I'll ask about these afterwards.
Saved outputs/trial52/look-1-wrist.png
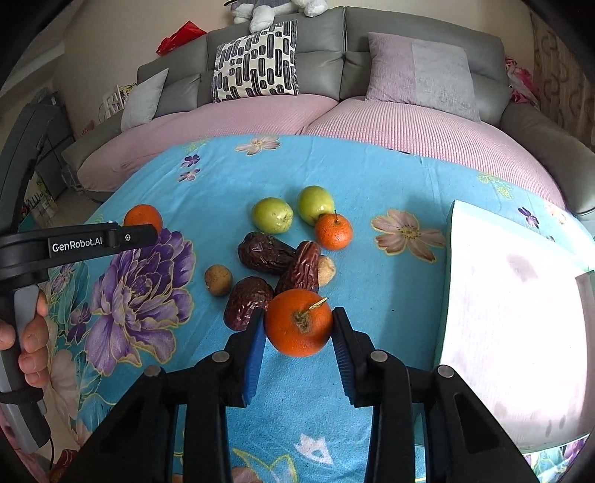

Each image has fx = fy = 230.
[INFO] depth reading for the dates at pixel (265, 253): 19 cm
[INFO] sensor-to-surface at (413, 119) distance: 43 cm
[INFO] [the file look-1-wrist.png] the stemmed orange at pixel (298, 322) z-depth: 10 cm
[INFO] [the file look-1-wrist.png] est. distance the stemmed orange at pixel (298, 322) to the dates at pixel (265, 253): 10 cm
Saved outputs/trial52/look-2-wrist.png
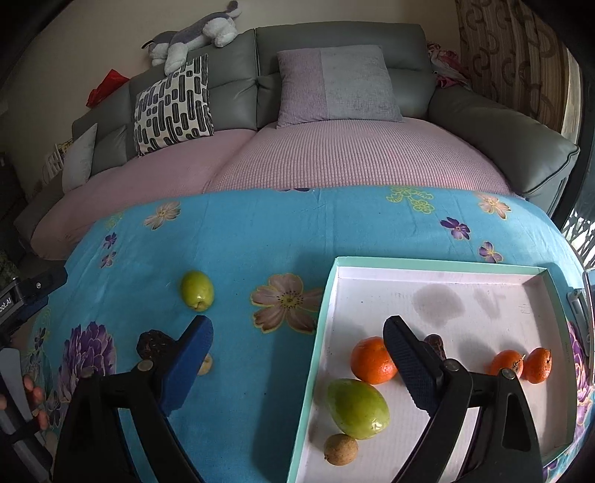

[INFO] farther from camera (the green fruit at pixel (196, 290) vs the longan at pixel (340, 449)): the green fruit
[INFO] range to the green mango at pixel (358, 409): 12 cm
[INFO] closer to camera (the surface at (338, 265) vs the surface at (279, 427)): the surface at (279, 427)
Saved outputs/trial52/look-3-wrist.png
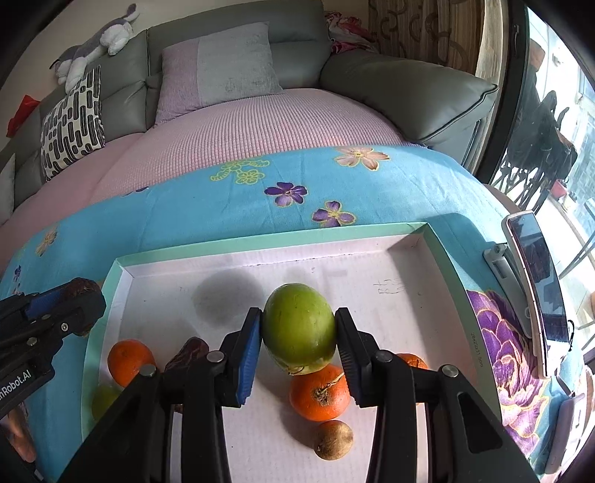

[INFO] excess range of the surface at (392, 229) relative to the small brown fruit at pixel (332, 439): 8 cm
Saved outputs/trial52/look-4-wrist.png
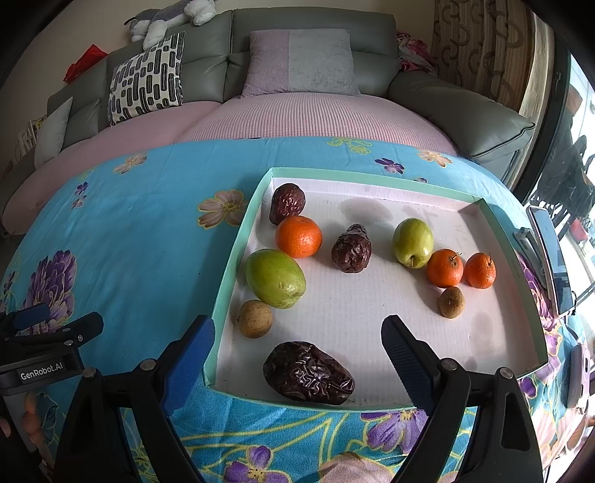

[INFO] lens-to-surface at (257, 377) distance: 14 cm
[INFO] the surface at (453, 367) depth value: 6 cm
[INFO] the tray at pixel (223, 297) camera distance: 15 cm
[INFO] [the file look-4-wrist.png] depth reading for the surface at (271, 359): 13 cm
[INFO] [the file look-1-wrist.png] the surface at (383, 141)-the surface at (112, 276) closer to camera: the surface at (112, 276)
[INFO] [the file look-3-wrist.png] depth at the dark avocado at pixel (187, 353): 13 cm
